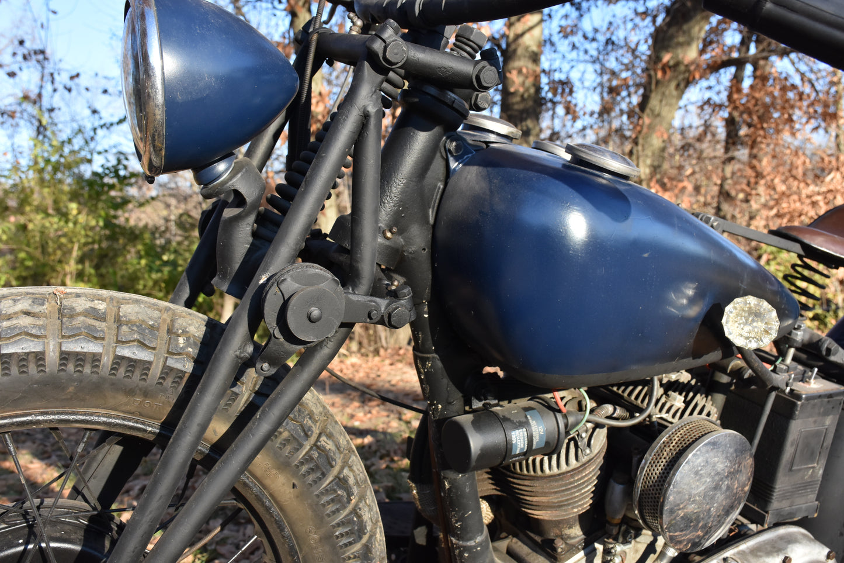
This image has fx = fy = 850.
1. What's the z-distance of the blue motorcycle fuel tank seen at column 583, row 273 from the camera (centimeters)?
Roughly 103.7 centimeters.
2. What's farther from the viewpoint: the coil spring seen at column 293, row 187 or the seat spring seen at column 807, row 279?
The seat spring.
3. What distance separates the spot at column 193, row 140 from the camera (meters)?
Roughly 0.918 meters.
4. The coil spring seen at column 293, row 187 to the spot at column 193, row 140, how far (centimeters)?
Roughly 15.9 centimeters.
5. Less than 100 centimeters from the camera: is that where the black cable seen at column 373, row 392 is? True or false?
False.
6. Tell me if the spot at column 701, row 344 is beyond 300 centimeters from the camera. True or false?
False.
